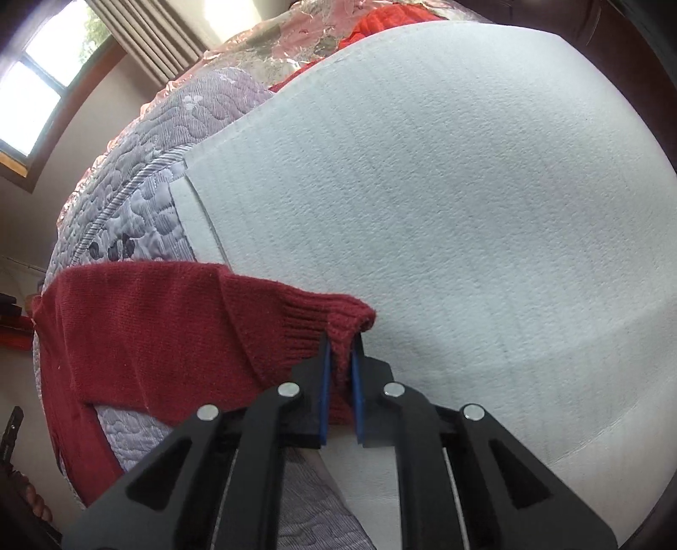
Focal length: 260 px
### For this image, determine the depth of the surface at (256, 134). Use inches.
5.7

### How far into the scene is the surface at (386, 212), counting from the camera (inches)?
4.6

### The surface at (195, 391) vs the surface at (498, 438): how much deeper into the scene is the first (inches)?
3.2

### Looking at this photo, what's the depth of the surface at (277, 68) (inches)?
20.1

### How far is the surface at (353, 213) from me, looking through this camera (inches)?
4.8

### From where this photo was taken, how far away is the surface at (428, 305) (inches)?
4.4

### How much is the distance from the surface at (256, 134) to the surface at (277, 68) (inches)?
23.8

